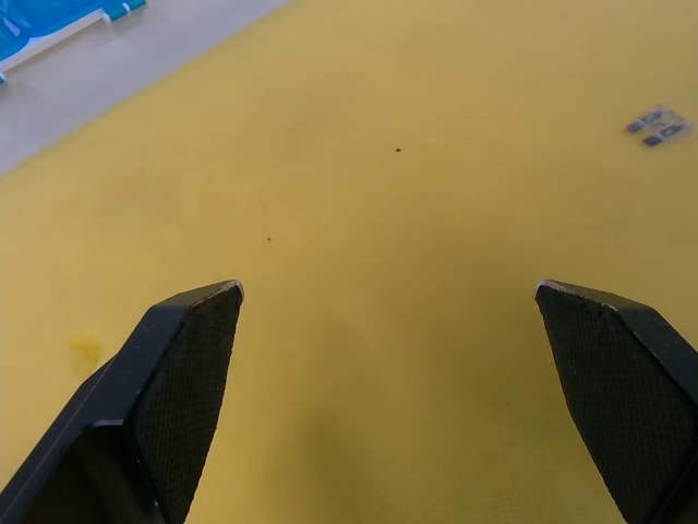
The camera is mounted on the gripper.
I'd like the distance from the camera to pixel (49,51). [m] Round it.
0.24

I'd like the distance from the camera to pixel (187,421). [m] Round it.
0.07

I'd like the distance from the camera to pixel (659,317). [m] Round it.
0.07

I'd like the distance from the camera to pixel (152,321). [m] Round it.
0.07

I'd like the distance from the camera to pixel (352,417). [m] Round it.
0.11

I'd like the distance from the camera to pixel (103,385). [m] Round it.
0.06

